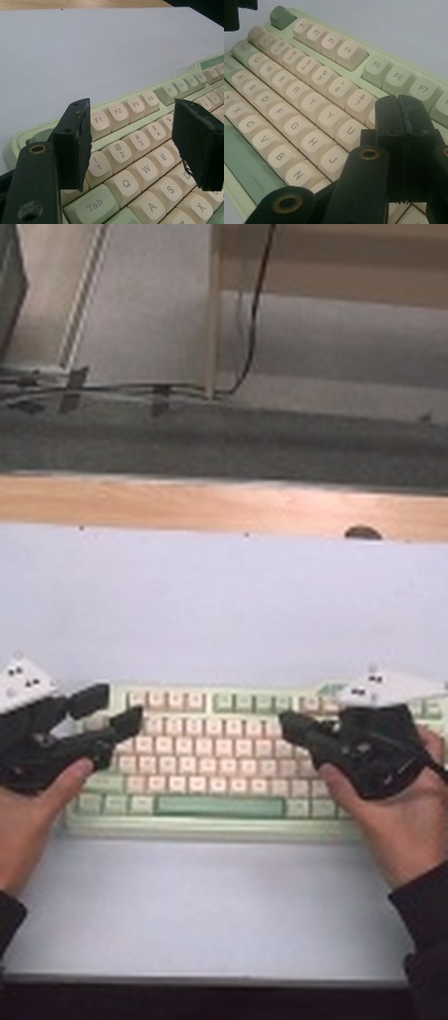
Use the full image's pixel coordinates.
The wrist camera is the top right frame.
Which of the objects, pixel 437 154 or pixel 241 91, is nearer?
pixel 437 154

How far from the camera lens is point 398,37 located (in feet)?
0.755

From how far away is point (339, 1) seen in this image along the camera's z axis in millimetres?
296

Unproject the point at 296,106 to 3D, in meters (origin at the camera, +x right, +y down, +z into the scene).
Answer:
(-0.026, -0.004, 0.176)

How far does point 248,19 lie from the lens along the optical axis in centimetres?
32.2

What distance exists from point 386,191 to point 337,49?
143mm

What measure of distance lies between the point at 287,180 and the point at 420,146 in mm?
89

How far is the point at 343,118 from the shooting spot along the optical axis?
0.153 metres

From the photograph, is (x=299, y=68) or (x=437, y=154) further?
(x=299, y=68)

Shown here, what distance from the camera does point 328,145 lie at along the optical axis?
147 mm

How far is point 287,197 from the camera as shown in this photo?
0.062 meters

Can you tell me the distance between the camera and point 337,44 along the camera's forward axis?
0.611ft

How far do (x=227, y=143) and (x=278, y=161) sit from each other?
0.044 metres

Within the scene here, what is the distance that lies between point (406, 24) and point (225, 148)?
192 millimetres

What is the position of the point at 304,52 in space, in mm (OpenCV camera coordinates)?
(-24, -47, 201)

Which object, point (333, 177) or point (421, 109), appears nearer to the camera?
point (421, 109)

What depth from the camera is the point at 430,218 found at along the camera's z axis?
71 mm
